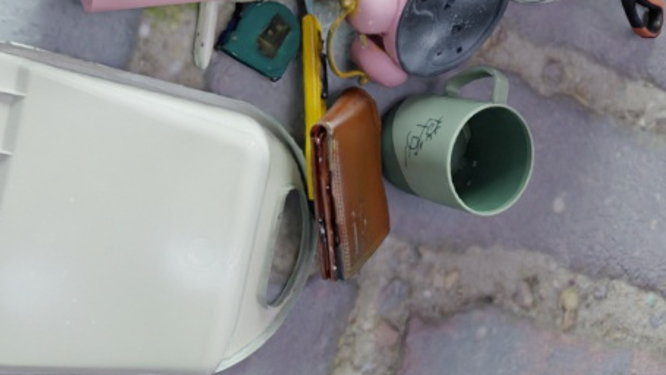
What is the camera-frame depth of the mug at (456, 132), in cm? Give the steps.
Edge pixels: (381, 143), (533, 143)
Physical size across the line of sight ≈ 11.8 cm
Apparent size = 533 - 381 = 152 px
Focal length ≈ 1340 px
Depth = focal length · physical size / apparent size = 1340 · 11.8 / 152 = 104.0 cm
